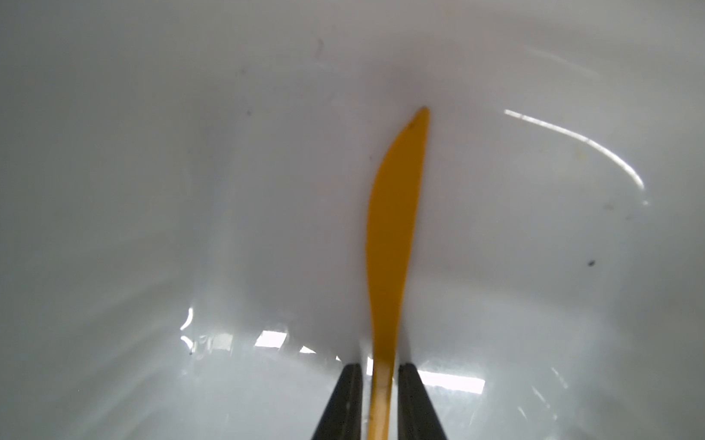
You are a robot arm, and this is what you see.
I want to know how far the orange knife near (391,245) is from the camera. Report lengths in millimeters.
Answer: About 85 mm from the camera.
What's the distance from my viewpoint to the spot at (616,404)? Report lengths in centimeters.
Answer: Approximately 8.3 cm.
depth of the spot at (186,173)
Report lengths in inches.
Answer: 3.4 in.
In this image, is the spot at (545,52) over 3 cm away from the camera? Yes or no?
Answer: yes
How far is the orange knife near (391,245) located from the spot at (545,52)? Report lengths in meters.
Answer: Best guess: 0.059 m.
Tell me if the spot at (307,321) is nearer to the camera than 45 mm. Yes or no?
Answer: no
